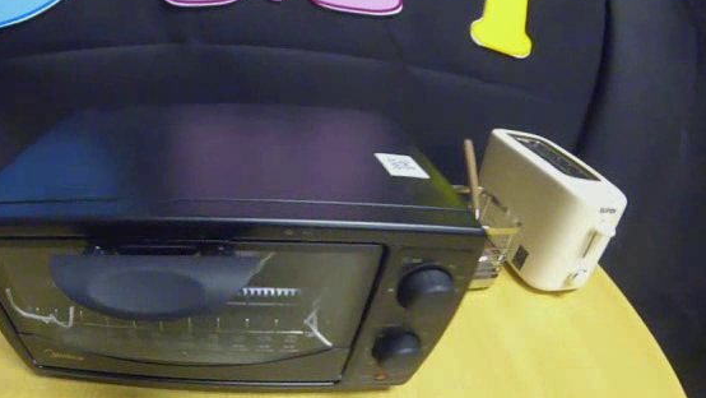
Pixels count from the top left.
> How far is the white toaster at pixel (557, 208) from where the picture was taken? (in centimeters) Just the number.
43.3
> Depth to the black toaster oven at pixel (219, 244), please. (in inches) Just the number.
7.6
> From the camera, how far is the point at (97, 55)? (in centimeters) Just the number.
52.4
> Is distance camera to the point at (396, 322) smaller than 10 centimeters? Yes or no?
no
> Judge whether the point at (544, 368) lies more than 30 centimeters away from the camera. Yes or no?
yes
